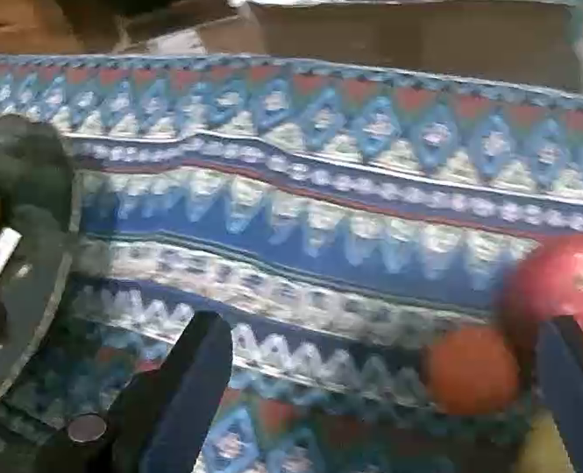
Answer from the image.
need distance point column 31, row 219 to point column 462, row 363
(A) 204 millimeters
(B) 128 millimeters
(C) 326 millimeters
C
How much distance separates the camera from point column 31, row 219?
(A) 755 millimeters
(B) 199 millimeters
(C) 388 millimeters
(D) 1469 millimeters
C
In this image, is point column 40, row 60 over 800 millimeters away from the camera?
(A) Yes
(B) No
B
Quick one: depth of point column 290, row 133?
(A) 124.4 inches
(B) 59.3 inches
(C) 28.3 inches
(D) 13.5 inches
D
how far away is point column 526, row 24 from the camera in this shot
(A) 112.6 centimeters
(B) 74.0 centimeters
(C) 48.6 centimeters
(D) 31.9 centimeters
C
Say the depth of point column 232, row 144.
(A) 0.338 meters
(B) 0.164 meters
A
